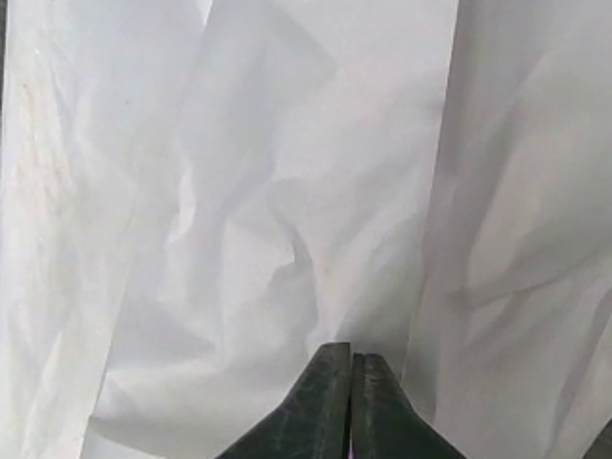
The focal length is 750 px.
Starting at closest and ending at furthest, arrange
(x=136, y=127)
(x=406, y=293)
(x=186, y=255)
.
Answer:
(x=406, y=293) < (x=186, y=255) < (x=136, y=127)

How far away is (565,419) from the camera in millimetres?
180

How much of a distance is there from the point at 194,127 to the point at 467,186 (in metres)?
0.063

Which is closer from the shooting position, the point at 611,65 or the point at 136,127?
the point at 611,65

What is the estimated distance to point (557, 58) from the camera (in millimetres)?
159

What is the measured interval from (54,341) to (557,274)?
143 millimetres

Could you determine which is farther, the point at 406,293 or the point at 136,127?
the point at 136,127

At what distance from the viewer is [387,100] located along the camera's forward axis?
154 mm

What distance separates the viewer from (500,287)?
0.552 ft

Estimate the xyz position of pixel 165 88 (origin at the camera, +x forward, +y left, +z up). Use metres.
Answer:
(0.206, 0.037, 0.037)

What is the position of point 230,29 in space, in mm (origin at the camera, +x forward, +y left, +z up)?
(169, 16, 43)

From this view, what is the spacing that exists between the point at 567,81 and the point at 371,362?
0.249 feet

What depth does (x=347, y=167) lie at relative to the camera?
15.5 cm

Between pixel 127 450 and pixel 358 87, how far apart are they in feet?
0.338

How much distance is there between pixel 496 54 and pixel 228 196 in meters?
0.065

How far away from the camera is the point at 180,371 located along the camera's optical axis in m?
0.170

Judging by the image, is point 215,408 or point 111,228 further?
point 111,228

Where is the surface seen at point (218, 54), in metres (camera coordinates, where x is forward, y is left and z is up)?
(0.170, 0.019, 0.038)

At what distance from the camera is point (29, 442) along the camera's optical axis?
22.7 cm

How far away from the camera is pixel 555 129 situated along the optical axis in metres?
0.161

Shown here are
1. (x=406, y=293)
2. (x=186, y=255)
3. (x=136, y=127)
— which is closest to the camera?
(x=406, y=293)

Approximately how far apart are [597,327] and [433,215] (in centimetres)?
5.4

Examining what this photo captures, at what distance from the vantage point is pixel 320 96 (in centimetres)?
15.8
